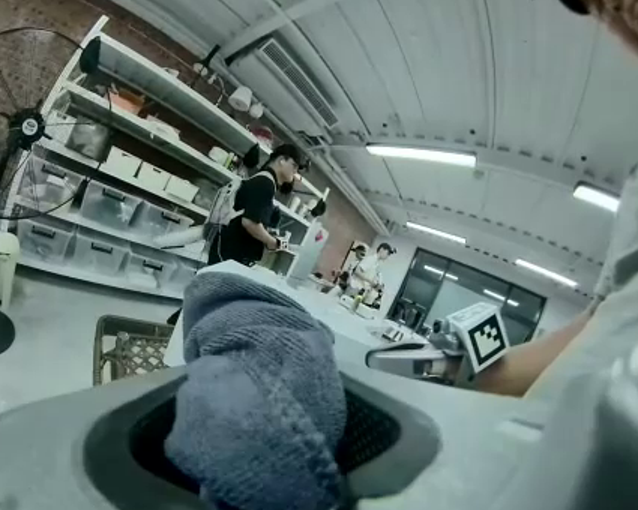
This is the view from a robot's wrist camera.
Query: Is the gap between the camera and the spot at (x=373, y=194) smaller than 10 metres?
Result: yes
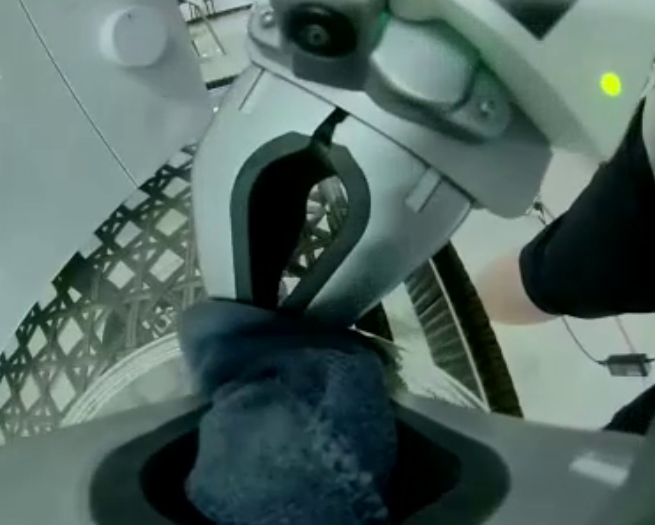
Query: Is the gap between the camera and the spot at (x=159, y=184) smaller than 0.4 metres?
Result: yes
